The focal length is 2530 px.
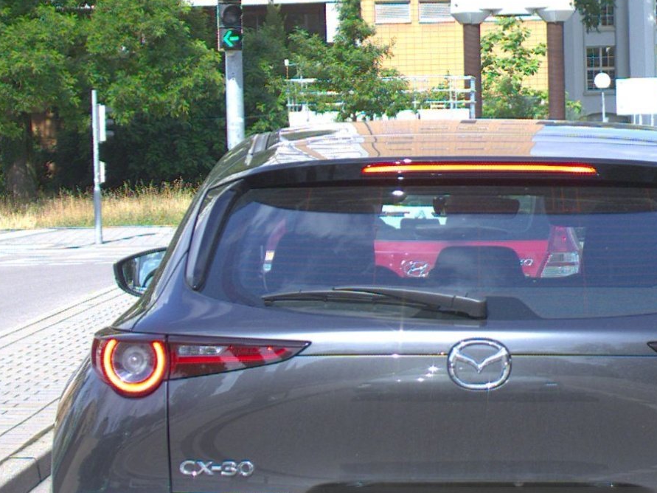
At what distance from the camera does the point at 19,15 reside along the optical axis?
6656cm

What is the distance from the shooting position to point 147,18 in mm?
66836

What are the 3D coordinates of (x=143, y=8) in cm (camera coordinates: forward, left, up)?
(6700, 490, 625)

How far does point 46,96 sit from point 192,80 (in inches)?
166

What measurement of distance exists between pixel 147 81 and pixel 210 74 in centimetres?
178

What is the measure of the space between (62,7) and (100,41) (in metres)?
4.56

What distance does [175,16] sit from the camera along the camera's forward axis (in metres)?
66.9

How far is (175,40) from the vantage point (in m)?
69.8

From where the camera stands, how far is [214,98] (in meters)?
69.0

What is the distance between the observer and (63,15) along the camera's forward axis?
66600mm

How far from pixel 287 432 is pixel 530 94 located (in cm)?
7356

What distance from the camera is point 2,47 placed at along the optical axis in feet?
216

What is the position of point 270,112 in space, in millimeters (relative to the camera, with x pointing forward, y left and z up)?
(74566, 1685, 3919)

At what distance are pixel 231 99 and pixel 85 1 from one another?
7.84 meters

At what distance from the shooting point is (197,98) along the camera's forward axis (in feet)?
222

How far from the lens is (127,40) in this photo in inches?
2639

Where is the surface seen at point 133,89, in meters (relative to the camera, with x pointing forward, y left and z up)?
(67.59, 5.20, 4.14)
